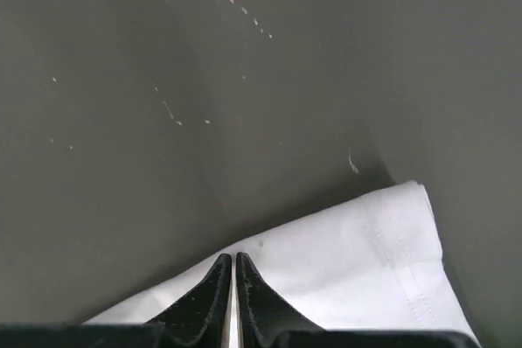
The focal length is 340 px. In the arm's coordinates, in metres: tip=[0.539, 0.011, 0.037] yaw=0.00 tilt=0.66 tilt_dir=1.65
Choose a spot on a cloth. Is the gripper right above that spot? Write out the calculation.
Cloth: at (358, 264)
Where the gripper would land: (235, 250)
Error right in the picture ≈ 0.054 m
Error up in the picture ≈ -0.002 m
Picture right, in the arm's axes = (cos(yaw), sin(yaw)) = (cos(0.00), sin(0.00)) = (1.000, 0.000)
Picture up, in the arm's axes = (-sin(yaw), cos(yaw)) = (0.000, 1.000)
Move = error right × picture right + error up × picture up = 0.054 × (1.000, 0.000) + (-0.002) × (0.000, 1.000) = (0.054, -0.002) m
New position = tip + move = (0.539, 0.011) + (0.054, -0.002) = (0.593, 0.009) m
Distance to move = √(0.054² + (-0.002)²) = 0.054 m
Lined up (within 0.02 m)? 0.054 ≥ 0.02, so no
